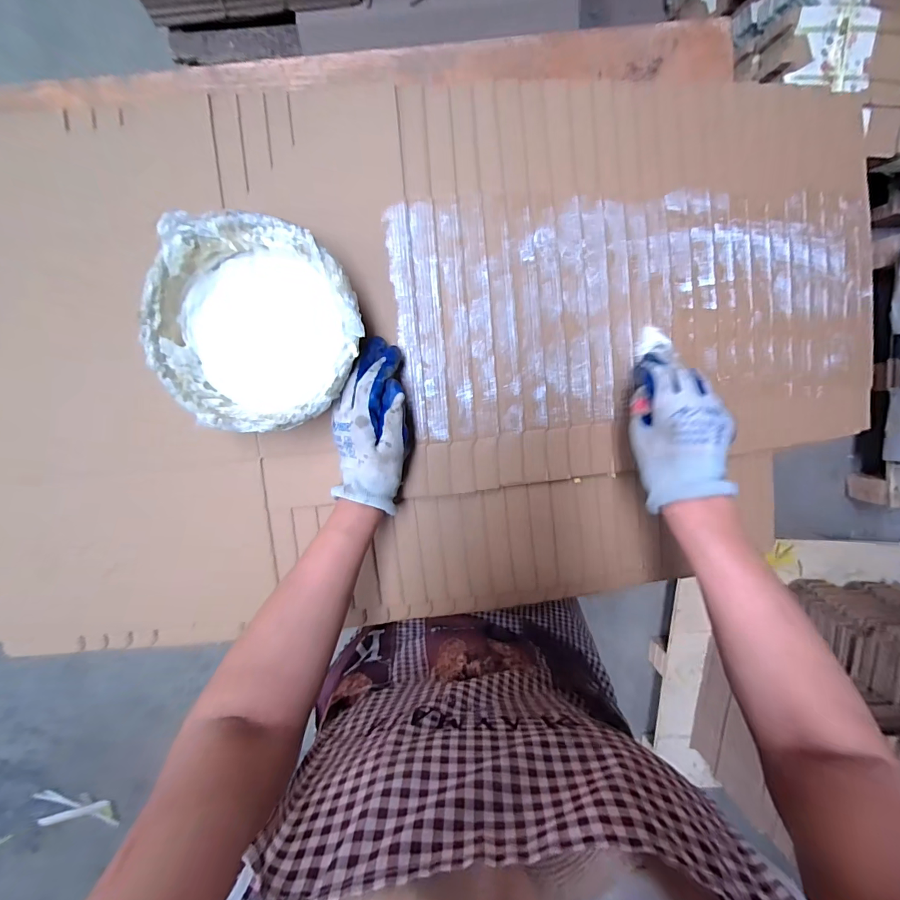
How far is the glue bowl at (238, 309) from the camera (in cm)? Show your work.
Endpoints: (139, 324), (364, 326)
Real size ≈ 22.0 cm
Apparent size = √((364 - 139)² + (326 - 324)²) = 225 px
Focal length ≈ 420 px
Depth = focal length · real size / apparent size = 420 · 22.0 / 225 = 41.1 cm
